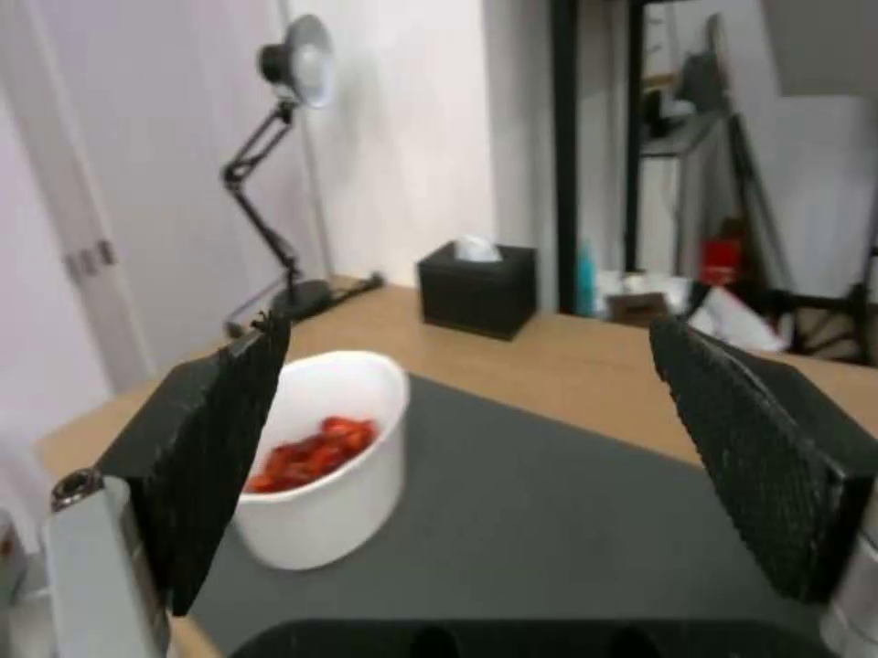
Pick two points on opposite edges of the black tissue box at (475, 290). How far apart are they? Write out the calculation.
Actual span ≈ 21.9 cm
Opposite edges: (420, 286), (535, 295)
Apparent span = √((535 − 420)² + (295 − 286)²) = 115 px
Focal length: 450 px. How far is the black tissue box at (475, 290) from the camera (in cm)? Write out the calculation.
Distance from the camera = focal length × actual span / apparent span = 450 × 21.9 / 115 = 85.7 cm
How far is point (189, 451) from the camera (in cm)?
8.3
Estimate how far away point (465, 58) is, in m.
0.828
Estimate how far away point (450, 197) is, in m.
0.940
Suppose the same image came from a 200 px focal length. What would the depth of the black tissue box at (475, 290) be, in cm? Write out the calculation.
Distance from the camera = focal length × actual span / apparent span = 200 × 21.9 / 115 = 38.1 cm
